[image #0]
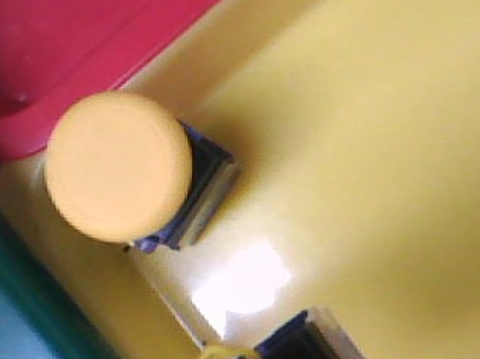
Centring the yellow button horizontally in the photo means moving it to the right.
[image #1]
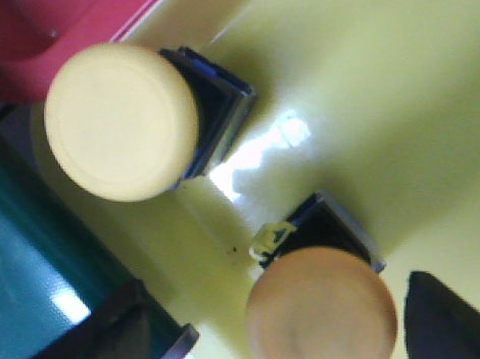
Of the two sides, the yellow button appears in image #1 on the left.
